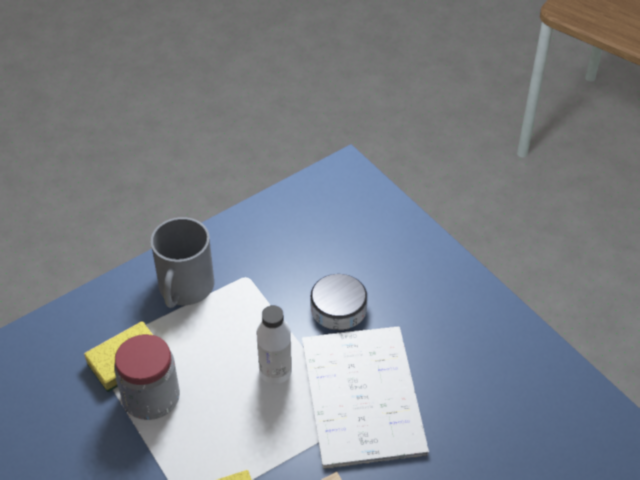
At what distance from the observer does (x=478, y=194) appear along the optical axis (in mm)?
2788

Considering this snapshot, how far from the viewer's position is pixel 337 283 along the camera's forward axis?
162.4 centimetres

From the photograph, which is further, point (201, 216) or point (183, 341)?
point (201, 216)

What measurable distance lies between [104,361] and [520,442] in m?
0.589

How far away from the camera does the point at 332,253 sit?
170.9 cm

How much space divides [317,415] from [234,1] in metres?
2.069

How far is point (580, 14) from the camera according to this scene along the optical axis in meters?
2.531

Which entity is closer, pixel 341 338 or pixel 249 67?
pixel 341 338

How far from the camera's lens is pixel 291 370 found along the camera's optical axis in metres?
1.555

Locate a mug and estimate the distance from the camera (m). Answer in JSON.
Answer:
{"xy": [184, 273], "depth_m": 1.584}

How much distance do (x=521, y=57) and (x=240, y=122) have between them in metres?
0.841

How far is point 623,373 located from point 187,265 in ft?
4.084

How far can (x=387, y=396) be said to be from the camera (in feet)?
4.999

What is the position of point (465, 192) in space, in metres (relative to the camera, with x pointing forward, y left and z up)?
(2.792, -0.372, 0.121)

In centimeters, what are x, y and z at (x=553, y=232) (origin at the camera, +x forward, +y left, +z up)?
(270.3, -57.8, 1.9)

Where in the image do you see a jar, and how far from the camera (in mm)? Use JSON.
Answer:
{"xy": [146, 377], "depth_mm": 1435}

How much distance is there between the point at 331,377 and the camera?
154.4cm

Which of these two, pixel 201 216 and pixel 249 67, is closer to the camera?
pixel 201 216

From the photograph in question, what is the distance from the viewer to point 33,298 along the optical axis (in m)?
2.567
